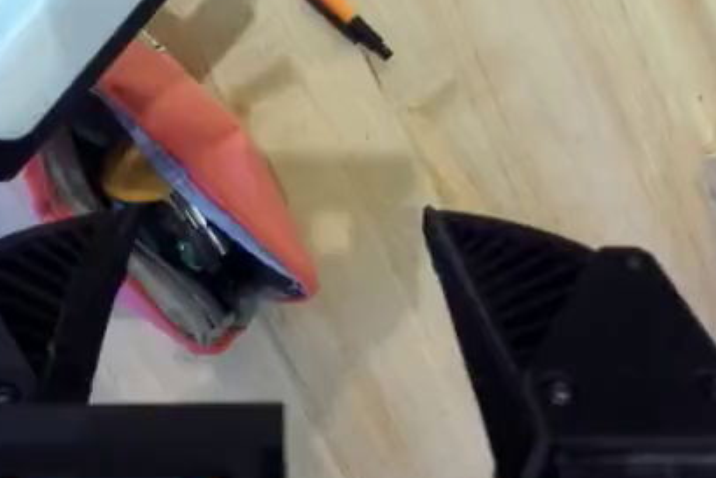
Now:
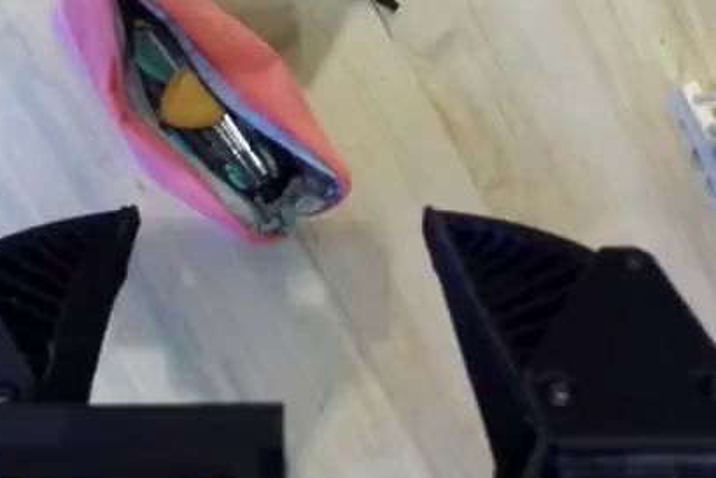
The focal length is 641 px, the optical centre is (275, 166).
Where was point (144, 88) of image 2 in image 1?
[80, 161]
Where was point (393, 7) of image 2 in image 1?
[385, 55]
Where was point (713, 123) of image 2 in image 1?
out of view
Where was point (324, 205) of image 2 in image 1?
[287, 297]
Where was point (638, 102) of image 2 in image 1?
[666, 169]
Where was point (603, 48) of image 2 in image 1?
[629, 105]
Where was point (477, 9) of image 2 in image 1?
[484, 58]
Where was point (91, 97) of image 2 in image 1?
hidden
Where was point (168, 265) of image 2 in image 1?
[114, 347]
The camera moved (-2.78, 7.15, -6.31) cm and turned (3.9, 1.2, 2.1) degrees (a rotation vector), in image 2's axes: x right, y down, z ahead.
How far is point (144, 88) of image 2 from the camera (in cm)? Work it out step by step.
Same point in image 1: (80, 161)
Lens distortion: small
Without the rotation = (80, 161) rotated by (-3.9, -1.2, -2.1) degrees = (66, 212)
Disparity in y = 212 - 88 = 124 px
Pixels from centre = 212 - 166 = 46 px
Depth = (focal length · move down - pixels from centre · move ahead) / disparity = (641 · 7.15 - 46 · (-6.31)) / 124 = (4583.15 - (-290.26)) / 124 = 4873.41 / 124 = 39.3 cm
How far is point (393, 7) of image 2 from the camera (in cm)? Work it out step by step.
Same point in image 1: (385, 55)
Lens distortion: small
Without the rotation = (385, 55) rotated by (-3.9, -1.2, -2.1) degrees = (367, 96)
Disparity in y = 96 - 7 = 89 px
Pixels from centre = 96 - 166 = -70 px
Depth = (focal length · move down - pixels from centre · move ahead) / disparity = (641 · 7.15 - (-70) · (-6.31)) / 89 = (4583.15 - 441.7) / 89 = 4141.45 / 89 = 46.5 cm
